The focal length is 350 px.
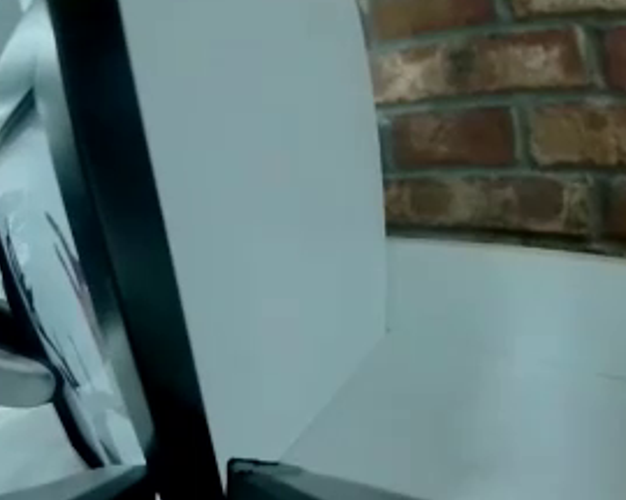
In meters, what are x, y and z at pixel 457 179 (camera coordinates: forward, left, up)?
(0.333, -0.134, 0.064)

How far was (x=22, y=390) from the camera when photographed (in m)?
0.123

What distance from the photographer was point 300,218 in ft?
0.554

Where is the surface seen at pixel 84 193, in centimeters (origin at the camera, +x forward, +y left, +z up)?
(6.3, 4.7, 1.3)

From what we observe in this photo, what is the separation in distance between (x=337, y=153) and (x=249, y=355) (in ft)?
0.389

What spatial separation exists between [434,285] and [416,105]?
16.5cm

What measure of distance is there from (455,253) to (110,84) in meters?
0.258

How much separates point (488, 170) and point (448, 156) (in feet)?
0.120

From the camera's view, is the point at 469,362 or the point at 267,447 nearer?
the point at 267,447

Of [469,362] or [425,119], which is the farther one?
[425,119]

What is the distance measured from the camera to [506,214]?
32.1cm

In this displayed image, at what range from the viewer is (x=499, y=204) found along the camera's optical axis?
322mm

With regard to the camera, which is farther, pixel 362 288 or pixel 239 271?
pixel 362 288

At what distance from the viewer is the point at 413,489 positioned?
16.0 centimetres

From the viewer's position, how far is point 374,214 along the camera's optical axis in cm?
26.1

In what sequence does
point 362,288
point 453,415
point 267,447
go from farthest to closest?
1. point 362,288
2. point 453,415
3. point 267,447

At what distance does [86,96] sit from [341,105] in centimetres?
16.1

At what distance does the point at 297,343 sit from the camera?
18.0 cm

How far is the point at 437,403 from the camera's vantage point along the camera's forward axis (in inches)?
8.65

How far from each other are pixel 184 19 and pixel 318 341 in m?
0.171

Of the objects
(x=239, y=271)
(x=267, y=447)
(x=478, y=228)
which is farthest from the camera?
(x=478, y=228)

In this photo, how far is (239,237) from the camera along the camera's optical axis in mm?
138

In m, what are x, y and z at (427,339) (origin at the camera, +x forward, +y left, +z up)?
(0.292, -0.096, -0.070)
